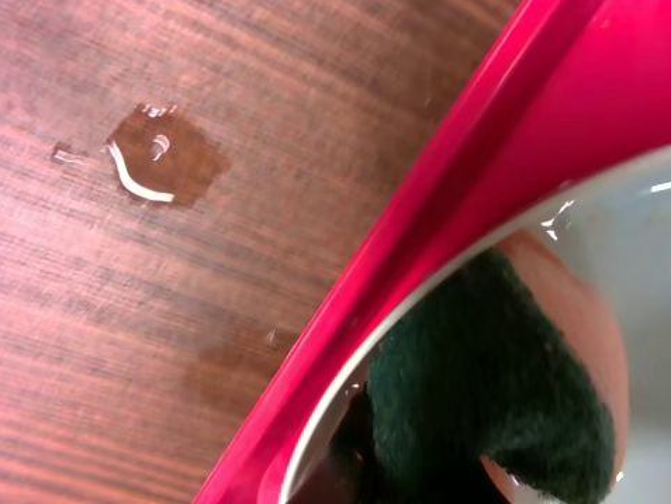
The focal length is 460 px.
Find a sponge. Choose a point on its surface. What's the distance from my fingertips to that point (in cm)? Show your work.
Where the fingertips would meet: pixel (399, 413), depth ≈ 9.5 cm
Sponge: pixel (481, 390), depth ≈ 7.0 cm
Forward = object depth - fingertip depth = 7.0 - 9.5 = -2.5 cm
Right of the fingertips ≈ 1.3 cm
Down from the fingertips ≈ -1.2 cm
Total distance = sqrt(forward^2 + right^2 + down^2) = sqrt((-2.5)^2 + 1.3^2 + (-1.2)^2) = 3.1 cm
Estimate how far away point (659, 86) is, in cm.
7.9
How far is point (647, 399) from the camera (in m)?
0.10
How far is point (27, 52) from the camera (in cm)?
7.3
